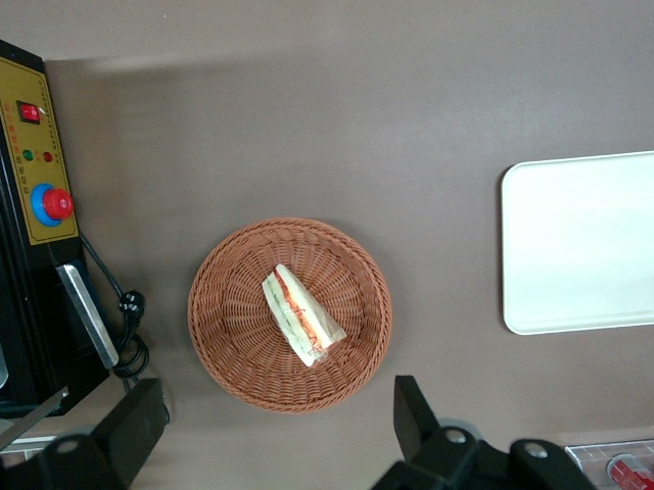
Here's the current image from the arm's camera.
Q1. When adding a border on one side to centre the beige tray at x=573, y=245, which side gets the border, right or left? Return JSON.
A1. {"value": "right"}

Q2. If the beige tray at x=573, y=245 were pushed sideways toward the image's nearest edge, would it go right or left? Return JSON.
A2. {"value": "right"}

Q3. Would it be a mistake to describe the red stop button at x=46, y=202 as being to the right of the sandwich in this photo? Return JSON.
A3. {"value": "yes"}

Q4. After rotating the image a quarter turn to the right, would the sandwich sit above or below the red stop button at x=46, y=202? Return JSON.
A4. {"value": "below"}

